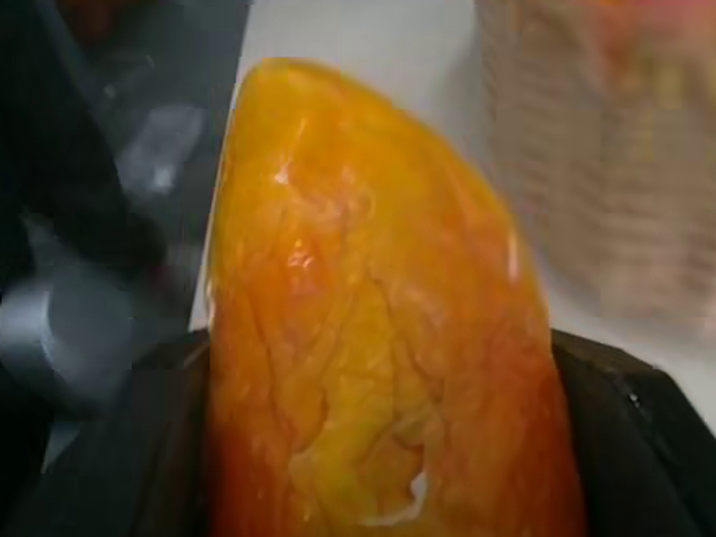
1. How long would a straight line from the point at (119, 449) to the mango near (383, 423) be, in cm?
roughly 2.7 centimetres
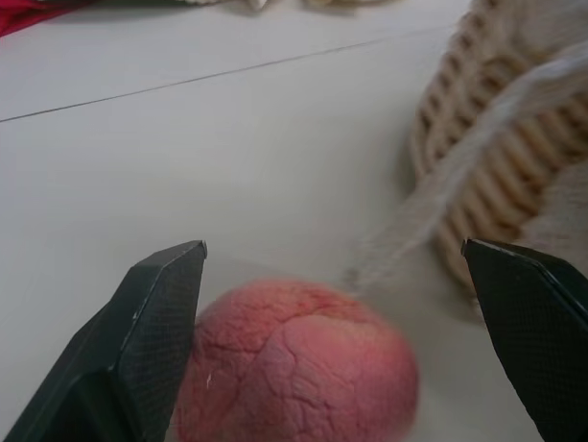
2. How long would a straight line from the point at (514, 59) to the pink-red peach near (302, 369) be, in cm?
roughly 10.8 centimetres
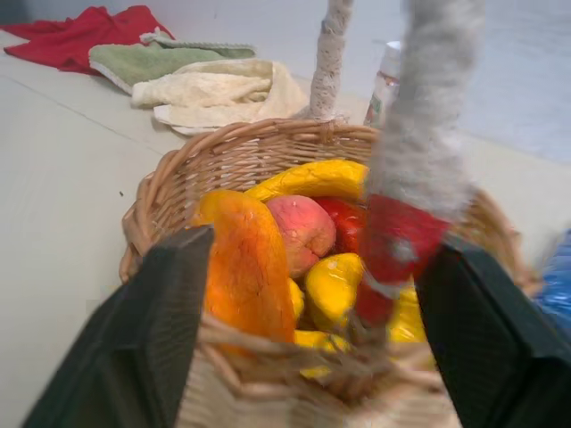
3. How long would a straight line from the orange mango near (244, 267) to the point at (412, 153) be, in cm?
roughly 11.3 centimetres
